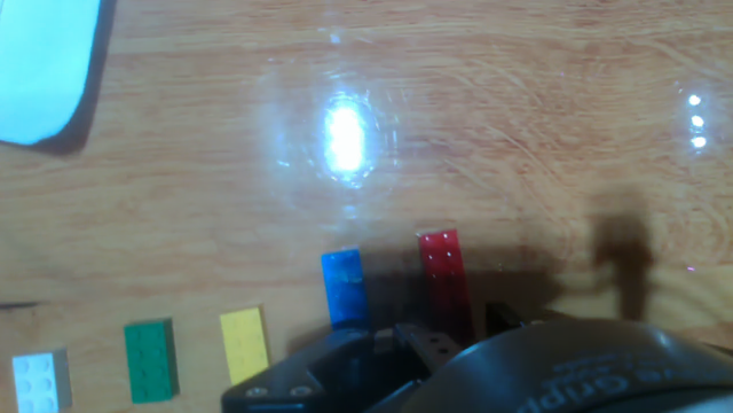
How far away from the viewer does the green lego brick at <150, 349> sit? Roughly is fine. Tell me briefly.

That's 21 centimeters.

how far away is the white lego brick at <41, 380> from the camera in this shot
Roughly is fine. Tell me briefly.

21 centimeters.

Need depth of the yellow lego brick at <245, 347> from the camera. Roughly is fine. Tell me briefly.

Depth: 21 centimeters.

